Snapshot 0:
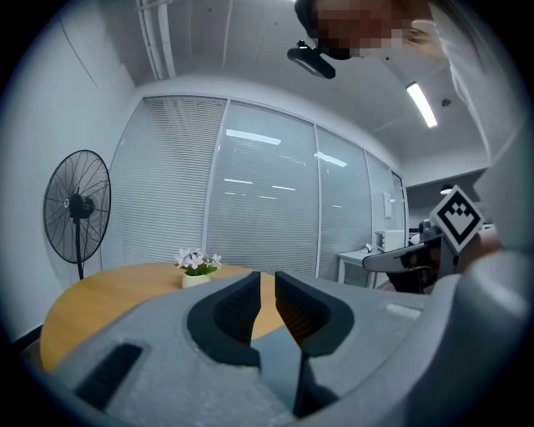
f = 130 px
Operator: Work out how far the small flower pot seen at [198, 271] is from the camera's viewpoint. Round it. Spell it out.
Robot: Forty-six centimetres.
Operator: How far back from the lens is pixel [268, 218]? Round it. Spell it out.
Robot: One hundred eleven centimetres.
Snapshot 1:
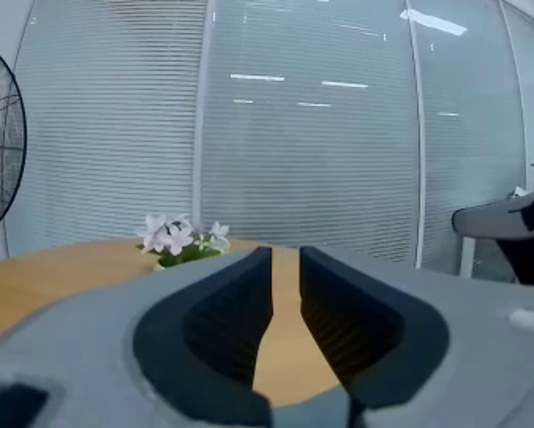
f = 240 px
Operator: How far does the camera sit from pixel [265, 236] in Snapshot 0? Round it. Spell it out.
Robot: One hundred nine centimetres.
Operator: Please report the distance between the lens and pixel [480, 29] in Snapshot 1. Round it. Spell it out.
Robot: Ninety-four centimetres.
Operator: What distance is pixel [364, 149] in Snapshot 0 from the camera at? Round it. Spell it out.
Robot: One hundred seventy-seven centimetres.
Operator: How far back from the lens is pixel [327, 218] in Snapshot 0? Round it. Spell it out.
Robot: One hundred thirty-three centimetres.
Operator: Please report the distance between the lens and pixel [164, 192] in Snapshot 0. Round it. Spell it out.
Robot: Eighty-five centimetres.
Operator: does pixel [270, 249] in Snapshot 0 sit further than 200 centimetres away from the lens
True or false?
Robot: False.
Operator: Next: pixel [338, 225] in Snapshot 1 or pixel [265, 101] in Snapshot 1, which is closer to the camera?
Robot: Pixel [265, 101] in Snapshot 1.
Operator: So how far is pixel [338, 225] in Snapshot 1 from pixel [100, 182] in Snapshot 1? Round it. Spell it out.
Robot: One hundred seven centimetres.
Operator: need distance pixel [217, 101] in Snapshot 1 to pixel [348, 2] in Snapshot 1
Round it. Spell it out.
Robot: Eighty-seven centimetres.
